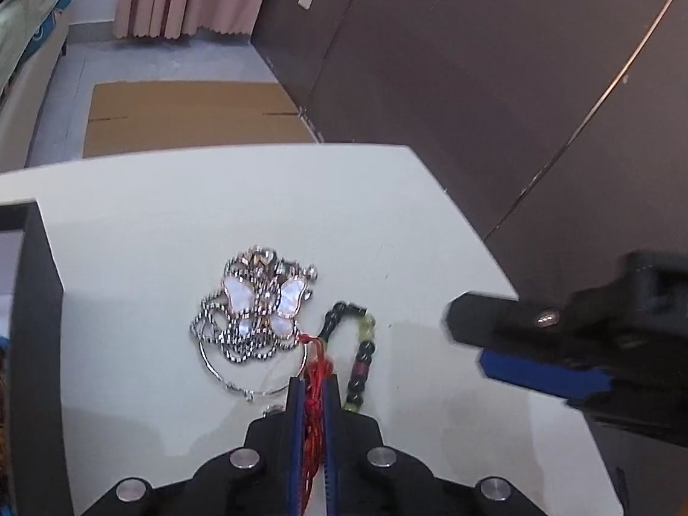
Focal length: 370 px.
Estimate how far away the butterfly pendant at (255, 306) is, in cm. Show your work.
Physical span ≈ 4.5 cm
Edge pixels: (206, 297), (297, 315)
Apparent span = √((297 - 206)² + (315 - 297)²) = 93 px
Distance = focal length · physical span / apparent span = 370 · 4.5 / 93 = 17.9 cm
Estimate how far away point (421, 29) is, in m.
0.654
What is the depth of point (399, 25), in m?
0.704
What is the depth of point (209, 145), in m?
0.930
